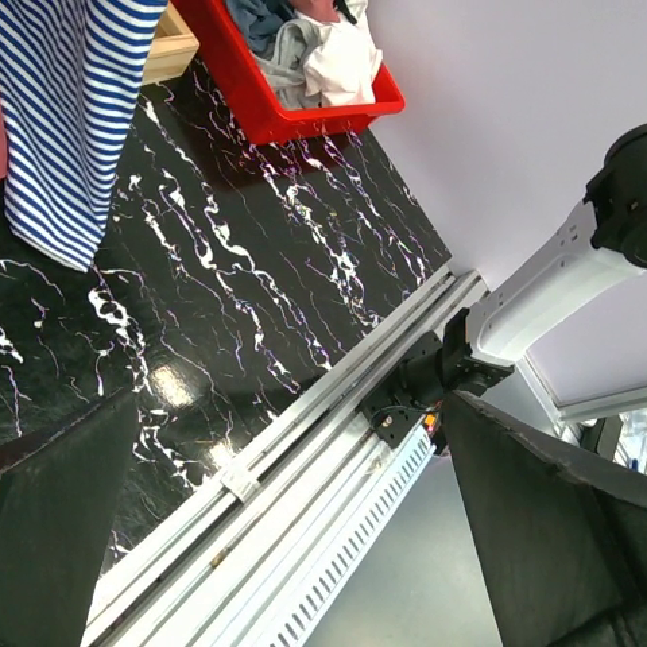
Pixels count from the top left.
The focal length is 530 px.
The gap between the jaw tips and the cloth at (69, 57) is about 34.7 centimeters.
